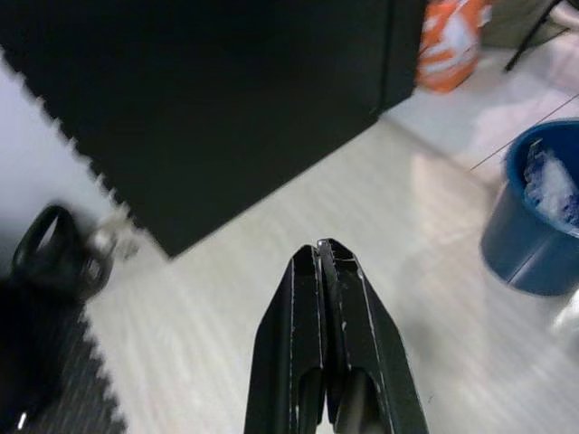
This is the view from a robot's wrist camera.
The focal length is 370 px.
Q1. Estimate depth: the spot at column 443, row 267. [meters] Answer in a sentence.
A1. In camera coordinates, the spot at column 443, row 267 has a depth of 0.885 m.

Q2. From this vantage point, how far off is the spot at column 191, row 240 in meters? Answer in a sentence.
A2. The spot at column 191, row 240 has a depth from the camera of 0.979 m.

Q3. The spot at column 334, row 178 vs the spot at column 427, row 287: how much deeper into the scene is the first in meters? Answer in a sentence.
A3. The depth of the spot at column 334, row 178 exceeds that of the spot at column 427, row 287 by 0.217 m.

Q4. Can you tell me whether the spot at column 125, row 372 or the spot at column 362, row 148 is closer to the camera? Answer in a sentence.
A4. Of the two, the spot at column 125, row 372 and the spot at column 362, row 148, the one nearest the camera is the spot at column 125, row 372.

